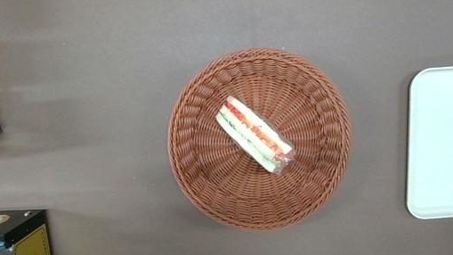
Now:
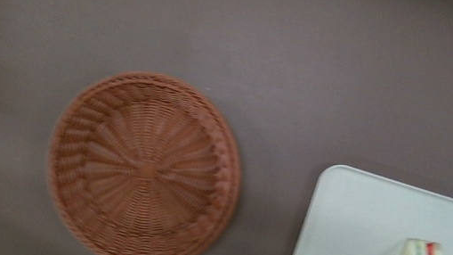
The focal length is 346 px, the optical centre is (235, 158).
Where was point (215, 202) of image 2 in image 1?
[329, 145]
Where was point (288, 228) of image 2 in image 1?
[396, 144]
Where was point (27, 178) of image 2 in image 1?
[148, 191]
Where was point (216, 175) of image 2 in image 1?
[320, 121]
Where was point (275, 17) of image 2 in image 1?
out of view
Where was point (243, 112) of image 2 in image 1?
[322, 57]
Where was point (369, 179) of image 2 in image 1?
out of view
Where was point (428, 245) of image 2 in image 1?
out of view
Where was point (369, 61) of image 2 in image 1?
out of view
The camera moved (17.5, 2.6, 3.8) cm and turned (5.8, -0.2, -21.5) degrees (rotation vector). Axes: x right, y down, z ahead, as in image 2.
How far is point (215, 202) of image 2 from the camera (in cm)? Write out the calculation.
In image 1: (329, 145)
Lens distortion: small
Without the rotation = (329, 145) rotated by (-5.8, 0.2, 21.5) degrees = (323, 215)
Parallax in x = 323 - 215 = 108 px
Pixels from centre = 323 - 235 = 88 px
Depth = (focal length × move right - pixels from centre × move ahead) / parallax = (346 × 17.5 - 88 × 3.8) / 108 = (6055 - 334.4) / 108 = 5720.6 / 108 = 53.0 cm
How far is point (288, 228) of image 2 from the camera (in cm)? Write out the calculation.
In image 1: (396, 144)
Lens distortion: small
Without the rotation = (396, 144) rotated by (-5.8, 0.2, 21.5) degrees = (386, 239)
Parallax in x = 386 - 288 = 98 px
Pixels from centre = 386 - 235 = 151 px
Depth = (focal length × move right - pixels from centre × move ahead) / parallax = (346 × 17.5 - 151 × 3.8) / 98 = (6055 - 573.8) / 98 = 5481.2 / 98 = 55.9 cm
